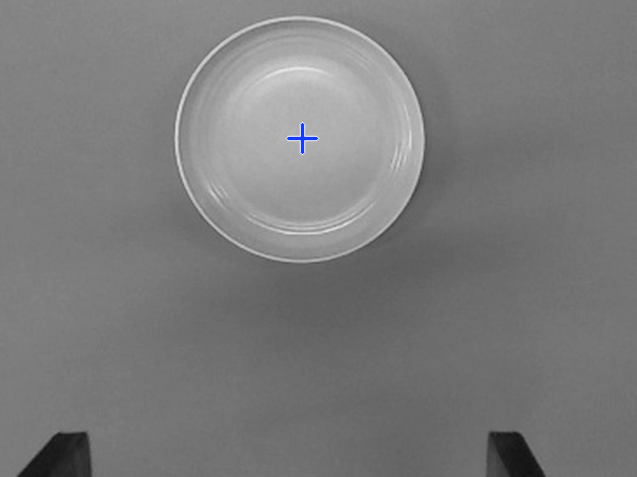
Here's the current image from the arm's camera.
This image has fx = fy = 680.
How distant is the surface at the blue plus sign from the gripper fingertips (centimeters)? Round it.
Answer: 40 cm.
